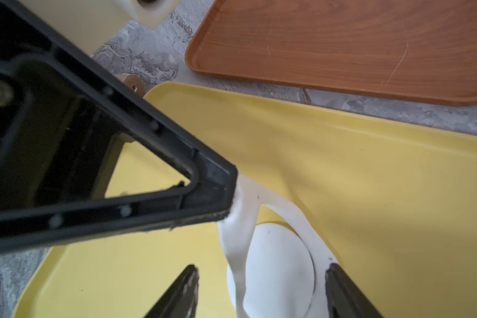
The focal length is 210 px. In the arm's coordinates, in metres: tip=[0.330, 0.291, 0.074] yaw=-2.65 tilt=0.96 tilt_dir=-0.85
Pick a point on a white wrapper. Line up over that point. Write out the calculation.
White wrapper: pixel (277, 273)
Where the gripper would land: (289, 274)
Offset right in the image ≈ -0.009 m
Offset up in the image ≈ 0.000 m
Image right, in the arm's axes = (cos(yaw), sin(yaw)) = (cos(-2.65), sin(-2.65)) = (-0.882, -0.472)
Image up, in the arm's axes = (-sin(yaw), cos(yaw)) = (0.472, -0.882)
Move = offset right × image right + offset up × image up = -0.009 × (-0.882, -0.472) + 0.000 × (0.472, -0.882) = (0.008, 0.004) m
Target = tip + move = (0.330, 0.291) + (0.008, 0.004) = (0.338, 0.295) m
Length of the move = √(0.008² + 0.004²) = 0.009 m
Lined up before moving (within 0.02 m)? 0.009 < 0.02, so yes
